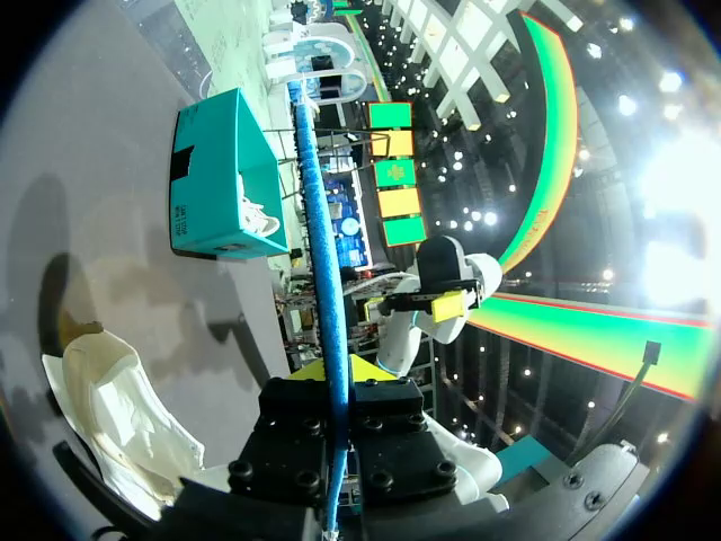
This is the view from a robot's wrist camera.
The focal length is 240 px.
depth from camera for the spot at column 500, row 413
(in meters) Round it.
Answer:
4.49 meters
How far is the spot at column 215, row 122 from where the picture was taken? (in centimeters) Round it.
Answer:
31 centimeters
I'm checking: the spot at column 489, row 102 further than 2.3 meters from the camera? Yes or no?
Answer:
yes
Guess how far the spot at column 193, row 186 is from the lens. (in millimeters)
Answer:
314 millimeters
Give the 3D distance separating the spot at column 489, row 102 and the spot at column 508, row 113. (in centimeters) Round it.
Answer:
62 centimeters
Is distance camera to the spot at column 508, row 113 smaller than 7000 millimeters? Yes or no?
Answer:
yes
